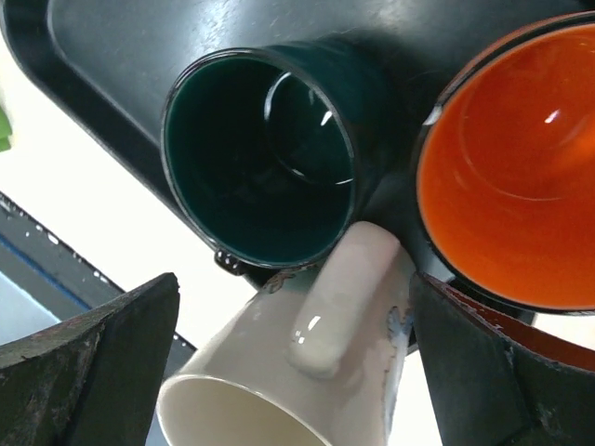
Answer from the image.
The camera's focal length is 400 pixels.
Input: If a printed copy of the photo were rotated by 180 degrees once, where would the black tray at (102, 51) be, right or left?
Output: right
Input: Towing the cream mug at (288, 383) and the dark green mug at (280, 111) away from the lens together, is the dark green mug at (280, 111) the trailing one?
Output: no
